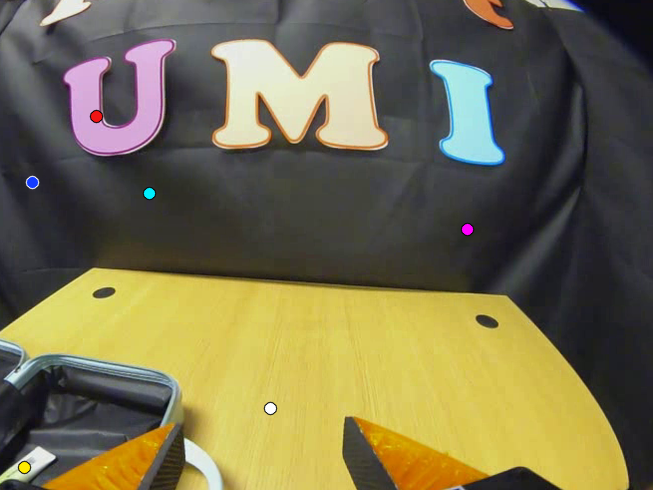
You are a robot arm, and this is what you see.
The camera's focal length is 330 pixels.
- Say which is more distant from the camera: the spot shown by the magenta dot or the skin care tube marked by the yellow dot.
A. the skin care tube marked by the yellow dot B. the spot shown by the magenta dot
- B
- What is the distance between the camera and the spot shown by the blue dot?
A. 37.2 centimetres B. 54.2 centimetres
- B
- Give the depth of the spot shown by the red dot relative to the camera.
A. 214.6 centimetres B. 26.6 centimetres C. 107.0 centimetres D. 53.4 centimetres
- D
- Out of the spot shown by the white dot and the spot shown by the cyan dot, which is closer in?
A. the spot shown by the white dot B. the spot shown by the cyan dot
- A
